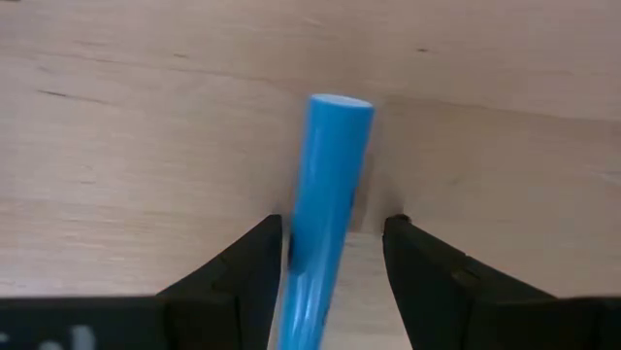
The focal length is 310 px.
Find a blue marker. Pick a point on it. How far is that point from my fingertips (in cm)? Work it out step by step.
Where the fingertips would meet: pixel (338, 228), depth ≈ 10.9 cm
Blue marker: pixel (340, 115), depth ≈ 8.0 cm
Ahead = object depth − fingertip depth = 8.0 − 10.9 = -2.9 cm
Right of the fingertips ≈ -0.2 cm
Down from the fingertips ≈ -3.4 cm
Straight-line distance = √(ahead² + right² + down²) = √((-2.9)² + (-0.2)² + (-3.4)²) = 4.5 cm
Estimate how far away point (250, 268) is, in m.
0.065
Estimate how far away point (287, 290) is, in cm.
10.3
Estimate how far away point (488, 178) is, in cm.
9.6
